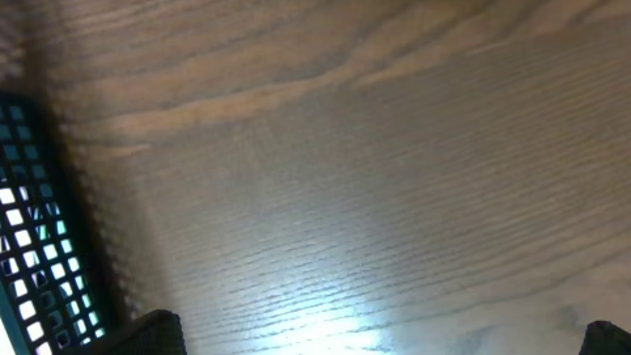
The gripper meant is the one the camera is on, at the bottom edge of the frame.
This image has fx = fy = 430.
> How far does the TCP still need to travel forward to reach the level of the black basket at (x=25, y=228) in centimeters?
roughly 13.2 cm
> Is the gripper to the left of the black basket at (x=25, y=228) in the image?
no
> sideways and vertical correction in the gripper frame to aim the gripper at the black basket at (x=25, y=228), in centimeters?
left 19.8 cm and down 4.4 cm
